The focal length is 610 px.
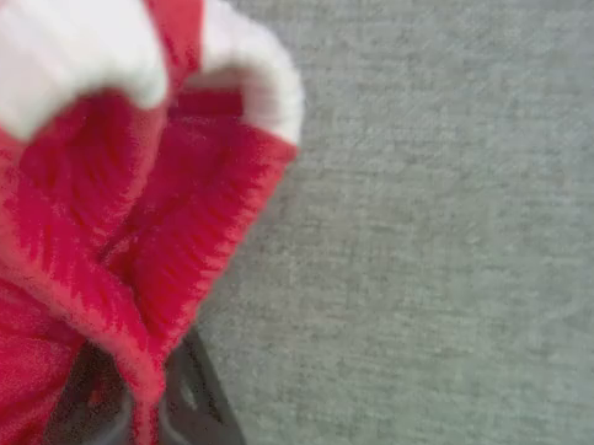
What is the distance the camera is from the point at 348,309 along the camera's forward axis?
9.4 cm

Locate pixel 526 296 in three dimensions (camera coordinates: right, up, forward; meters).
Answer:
(0.031, -0.011, 0.095)

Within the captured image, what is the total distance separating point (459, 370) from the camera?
9.3cm

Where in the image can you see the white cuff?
[59, 28]

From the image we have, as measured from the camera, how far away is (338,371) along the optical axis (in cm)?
9.3

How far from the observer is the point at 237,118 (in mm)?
87

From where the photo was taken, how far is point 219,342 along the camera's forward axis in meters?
0.093

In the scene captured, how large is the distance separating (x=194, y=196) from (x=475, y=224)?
39 millimetres

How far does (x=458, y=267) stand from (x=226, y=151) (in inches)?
1.43

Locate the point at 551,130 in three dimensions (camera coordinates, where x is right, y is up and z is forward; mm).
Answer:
(34, 12, 98)

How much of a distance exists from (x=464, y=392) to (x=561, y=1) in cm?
5.7

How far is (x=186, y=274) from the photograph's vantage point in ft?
0.278

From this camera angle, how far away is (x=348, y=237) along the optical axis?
0.312ft

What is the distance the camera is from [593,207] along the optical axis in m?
0.097
